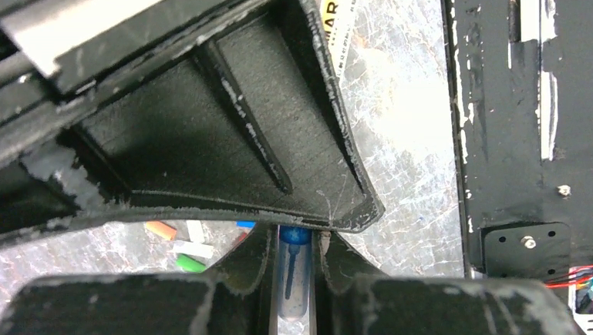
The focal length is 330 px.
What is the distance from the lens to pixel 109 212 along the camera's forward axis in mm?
69

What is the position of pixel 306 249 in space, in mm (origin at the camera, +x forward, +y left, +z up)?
(91, -3, -23)

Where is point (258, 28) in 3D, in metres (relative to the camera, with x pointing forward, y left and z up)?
(0.075, 0.008, 0.031)

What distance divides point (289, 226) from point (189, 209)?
0.121 feet

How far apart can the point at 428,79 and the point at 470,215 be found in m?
0.130

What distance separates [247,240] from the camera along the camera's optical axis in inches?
3.94

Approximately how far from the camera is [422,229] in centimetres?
31.4

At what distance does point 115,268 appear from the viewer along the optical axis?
0.384m

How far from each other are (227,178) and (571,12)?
287 millimetres

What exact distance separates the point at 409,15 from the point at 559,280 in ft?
0.907

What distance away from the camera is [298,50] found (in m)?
0.077

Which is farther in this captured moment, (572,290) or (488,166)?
(572,290)

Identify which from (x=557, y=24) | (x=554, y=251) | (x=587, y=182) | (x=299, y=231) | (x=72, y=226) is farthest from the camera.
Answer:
(x=554, y=251)

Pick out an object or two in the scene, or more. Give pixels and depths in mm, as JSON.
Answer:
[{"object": "green cap", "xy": [190, 263], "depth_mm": 358}, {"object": "orange cap", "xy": [160, 230], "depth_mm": 352}]

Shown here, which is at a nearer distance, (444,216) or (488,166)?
(488,166)

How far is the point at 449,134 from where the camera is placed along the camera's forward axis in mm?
281

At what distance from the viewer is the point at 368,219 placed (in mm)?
110

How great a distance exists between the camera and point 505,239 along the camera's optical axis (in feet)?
0.979
